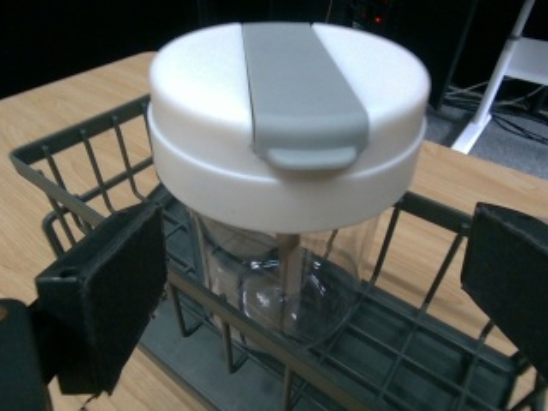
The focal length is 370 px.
Which sits further from the lens, the surface at x=220, y=67 or the surface at x=423, y=341?
Answer: The surface at x=423, y=341.
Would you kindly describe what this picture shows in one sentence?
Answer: A clear container with a white and grey lid sits in a dark wire basket on a wooden table, with two black gripper fingers on either side.
What's the z-distance of the surface at x=406, y=370 from the camera? A rough figure will do.
Answer: 17 cm.
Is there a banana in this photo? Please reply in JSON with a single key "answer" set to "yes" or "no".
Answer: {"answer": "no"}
What distance separates the white lid located at x=288, y=110 from the camera? A rough figure will do.
Answer: 8 cm.
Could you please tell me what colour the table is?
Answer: The table is a light wood brown.
Estimate the distance from the camera to the surface at x=144, y=178. A rough figure will do.
Answer: 33 cm.
